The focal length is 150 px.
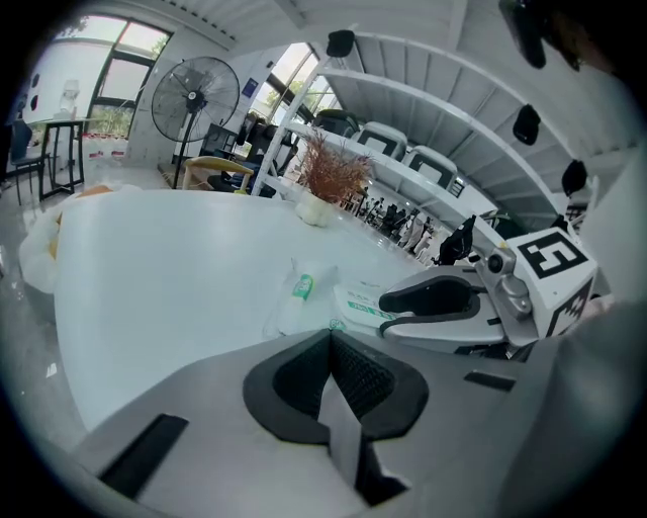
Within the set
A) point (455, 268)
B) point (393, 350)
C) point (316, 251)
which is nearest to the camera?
point (393, 350)

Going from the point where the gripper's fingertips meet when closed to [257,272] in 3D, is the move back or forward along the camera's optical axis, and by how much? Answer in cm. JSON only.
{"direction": "forward", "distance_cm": 6.2}

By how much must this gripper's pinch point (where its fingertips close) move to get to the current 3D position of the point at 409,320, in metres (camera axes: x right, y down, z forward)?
(0.061, 0.000, 0.003)

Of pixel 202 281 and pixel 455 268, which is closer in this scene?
pixel 202 281

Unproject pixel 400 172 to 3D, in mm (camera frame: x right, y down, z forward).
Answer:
(332, -378, 594)

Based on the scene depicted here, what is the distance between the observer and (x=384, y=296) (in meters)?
0.150

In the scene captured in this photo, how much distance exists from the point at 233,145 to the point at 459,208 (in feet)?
14.326

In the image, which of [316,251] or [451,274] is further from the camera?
[316,251]

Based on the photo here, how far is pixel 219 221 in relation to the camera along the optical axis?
216 mm

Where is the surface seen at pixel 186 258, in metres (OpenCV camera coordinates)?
(-0.150, 0.002, 0.130)

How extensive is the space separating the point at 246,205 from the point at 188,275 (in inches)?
9.68

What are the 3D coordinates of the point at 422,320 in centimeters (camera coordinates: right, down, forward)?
(7.8, 5.2, 10.8)

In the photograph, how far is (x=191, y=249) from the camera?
14.3 centimetres

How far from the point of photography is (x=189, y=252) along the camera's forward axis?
0.452 ft

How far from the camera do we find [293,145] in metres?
1.358

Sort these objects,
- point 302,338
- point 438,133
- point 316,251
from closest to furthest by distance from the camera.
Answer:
1. point 302,338
2. point 316,251
3. point 438,133

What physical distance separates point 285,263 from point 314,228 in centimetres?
23.1

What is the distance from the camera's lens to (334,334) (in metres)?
0.101

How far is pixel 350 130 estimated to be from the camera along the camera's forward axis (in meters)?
0.785

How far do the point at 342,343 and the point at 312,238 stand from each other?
0.932ft

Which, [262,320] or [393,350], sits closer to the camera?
[393,350]

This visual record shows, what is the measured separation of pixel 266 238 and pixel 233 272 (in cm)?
10.8

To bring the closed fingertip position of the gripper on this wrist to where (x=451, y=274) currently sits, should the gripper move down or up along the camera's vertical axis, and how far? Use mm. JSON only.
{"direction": "up", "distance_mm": 34}

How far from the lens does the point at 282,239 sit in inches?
10.83

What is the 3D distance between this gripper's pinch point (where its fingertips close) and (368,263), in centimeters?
31.3

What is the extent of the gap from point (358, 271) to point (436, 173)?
2.507ft

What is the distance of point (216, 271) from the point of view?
14.1 cm
